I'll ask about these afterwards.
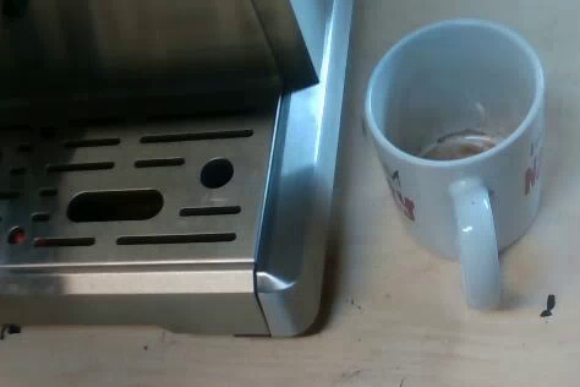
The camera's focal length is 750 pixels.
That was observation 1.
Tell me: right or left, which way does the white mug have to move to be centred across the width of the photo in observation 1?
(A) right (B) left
(B) left
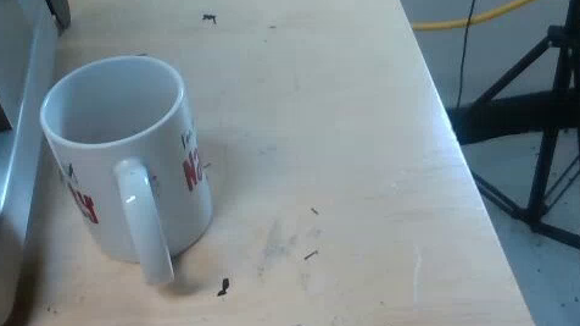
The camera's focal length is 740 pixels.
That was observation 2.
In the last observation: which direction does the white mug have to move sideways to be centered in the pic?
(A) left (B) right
(B) right
